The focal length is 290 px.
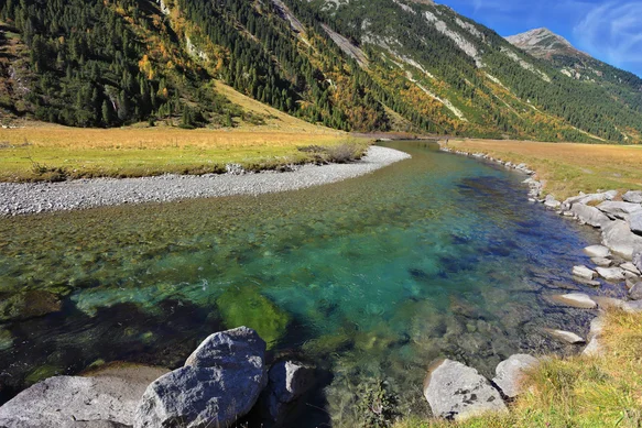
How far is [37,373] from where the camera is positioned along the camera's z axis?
6.74 meters

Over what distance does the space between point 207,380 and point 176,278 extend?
7.11m

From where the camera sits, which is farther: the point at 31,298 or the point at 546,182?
the point at 546,182

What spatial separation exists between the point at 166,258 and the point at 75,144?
39324 millimetres

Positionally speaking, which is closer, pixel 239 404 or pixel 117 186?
pixel 239 404

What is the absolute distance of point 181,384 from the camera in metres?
5.18

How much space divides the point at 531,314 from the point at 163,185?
26.9m

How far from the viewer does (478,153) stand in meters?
69.6

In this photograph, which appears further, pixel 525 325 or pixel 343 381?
pixel 525 325

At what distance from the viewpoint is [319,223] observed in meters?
19.1

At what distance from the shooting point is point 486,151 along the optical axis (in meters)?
70.8

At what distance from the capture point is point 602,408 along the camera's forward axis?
4175mm

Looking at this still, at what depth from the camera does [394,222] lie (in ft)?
64.9

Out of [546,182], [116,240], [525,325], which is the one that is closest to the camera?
[525,325]

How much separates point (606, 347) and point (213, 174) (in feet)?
102

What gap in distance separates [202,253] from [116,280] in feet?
11.8

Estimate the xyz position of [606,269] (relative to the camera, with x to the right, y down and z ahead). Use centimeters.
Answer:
(1265, 243, 1302)

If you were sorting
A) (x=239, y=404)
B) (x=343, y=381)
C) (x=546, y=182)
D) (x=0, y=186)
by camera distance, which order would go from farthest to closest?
(x=546, y=182) → (x=0, y=186) → (x=343, y=381) → (x=239, y=404)

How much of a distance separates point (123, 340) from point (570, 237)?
22.9 metres

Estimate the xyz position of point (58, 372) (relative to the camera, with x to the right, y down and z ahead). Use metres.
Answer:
(-6.09, 3.68, 6.78)

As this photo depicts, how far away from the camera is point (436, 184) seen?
110 feet

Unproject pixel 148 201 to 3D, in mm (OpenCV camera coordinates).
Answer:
(-13224, -939, 22217)

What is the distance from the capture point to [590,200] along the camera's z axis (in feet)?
73.9
